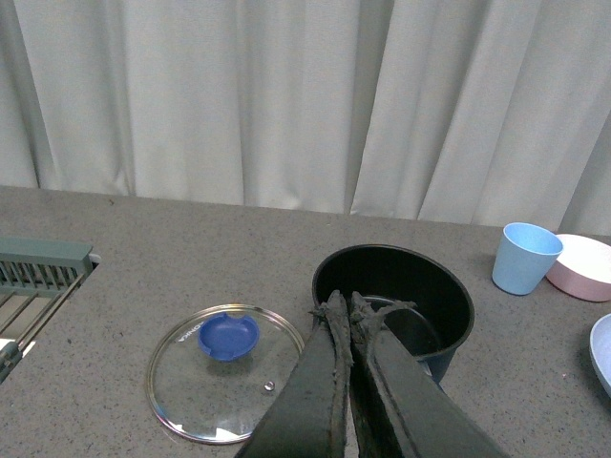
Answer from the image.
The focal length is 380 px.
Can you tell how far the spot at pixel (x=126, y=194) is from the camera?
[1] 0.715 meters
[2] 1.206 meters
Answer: [1]
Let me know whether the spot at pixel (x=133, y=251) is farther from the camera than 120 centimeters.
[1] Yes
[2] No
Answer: [2]
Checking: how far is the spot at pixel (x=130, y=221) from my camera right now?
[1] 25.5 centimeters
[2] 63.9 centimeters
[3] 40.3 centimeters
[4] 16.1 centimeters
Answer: [2]
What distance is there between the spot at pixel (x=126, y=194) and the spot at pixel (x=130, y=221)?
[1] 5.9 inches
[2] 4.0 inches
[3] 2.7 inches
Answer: [2]
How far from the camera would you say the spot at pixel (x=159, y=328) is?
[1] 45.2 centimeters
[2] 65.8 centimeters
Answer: [1]
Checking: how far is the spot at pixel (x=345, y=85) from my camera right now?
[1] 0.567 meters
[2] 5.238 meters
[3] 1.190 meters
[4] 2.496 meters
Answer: [1]
